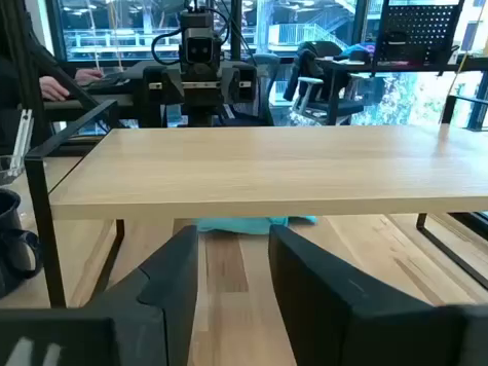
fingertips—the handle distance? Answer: 295 millimeters
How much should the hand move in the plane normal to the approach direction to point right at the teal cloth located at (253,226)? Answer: 52 millimeters to the right, 153 millimeters down
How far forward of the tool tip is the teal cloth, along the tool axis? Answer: 294 millimeters
